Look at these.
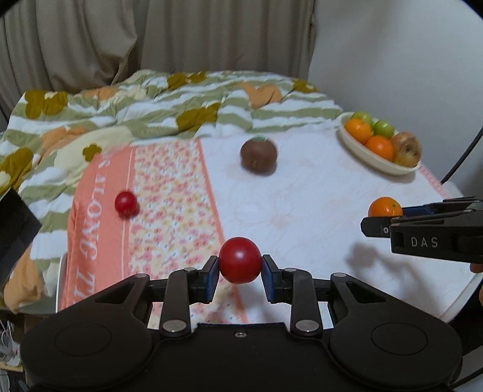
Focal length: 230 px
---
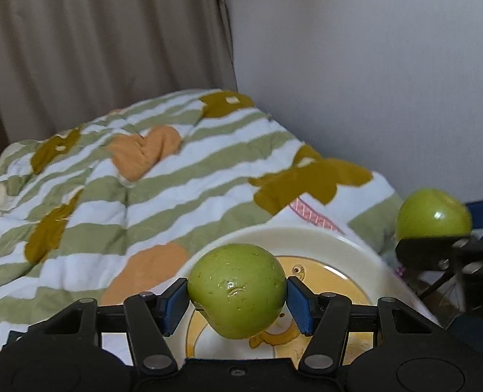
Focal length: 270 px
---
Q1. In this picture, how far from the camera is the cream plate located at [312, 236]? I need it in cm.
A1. I'd estimate 24.4 cm.

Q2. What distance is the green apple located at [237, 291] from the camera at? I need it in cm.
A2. Its depth is about 12.1 cm.

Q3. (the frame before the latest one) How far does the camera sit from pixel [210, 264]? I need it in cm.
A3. Estimated at 13.0 cm.

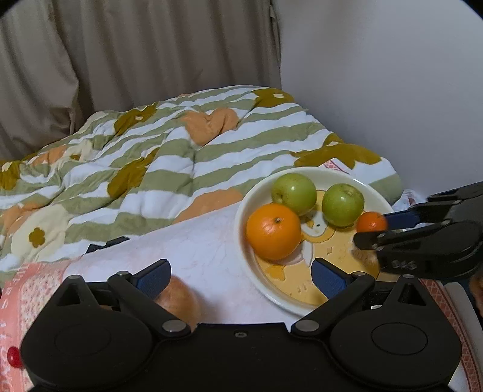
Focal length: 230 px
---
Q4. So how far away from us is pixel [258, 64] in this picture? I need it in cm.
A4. Approximately 116.8 cm.

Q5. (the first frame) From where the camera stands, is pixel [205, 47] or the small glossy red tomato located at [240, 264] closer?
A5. the small glossy red tomato located at [240, 264]

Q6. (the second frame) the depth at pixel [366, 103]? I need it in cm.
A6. Close to 66.0 cm.

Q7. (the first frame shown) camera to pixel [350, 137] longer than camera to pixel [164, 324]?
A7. Yep

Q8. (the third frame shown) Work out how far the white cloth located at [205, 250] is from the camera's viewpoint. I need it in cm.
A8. 26.4 cm, roughly.

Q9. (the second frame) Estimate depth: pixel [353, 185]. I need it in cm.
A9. 45.4 cm.

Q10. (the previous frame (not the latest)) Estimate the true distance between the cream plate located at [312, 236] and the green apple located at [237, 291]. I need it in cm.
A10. Around 14.0 cm.

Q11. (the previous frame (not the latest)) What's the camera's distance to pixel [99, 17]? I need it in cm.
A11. Roughly 83.5 cm from the viewpoint.

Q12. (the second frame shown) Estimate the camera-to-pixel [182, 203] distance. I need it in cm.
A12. Around 59.7 cm.

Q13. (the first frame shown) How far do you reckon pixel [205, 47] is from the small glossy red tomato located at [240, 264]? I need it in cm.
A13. Just about 146.0 cm.

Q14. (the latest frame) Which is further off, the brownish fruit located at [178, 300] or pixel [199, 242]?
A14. Pixel [199, 242] is the farther one.

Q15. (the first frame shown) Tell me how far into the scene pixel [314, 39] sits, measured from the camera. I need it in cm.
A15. Depth: 108.9 cm.

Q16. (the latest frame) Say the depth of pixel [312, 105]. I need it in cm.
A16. Looks like 99.6 cm.

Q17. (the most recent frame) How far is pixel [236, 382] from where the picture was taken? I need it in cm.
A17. I'd say 4.1 cm.

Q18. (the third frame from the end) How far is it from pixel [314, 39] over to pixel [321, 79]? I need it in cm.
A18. It comes to 29.4 cm.

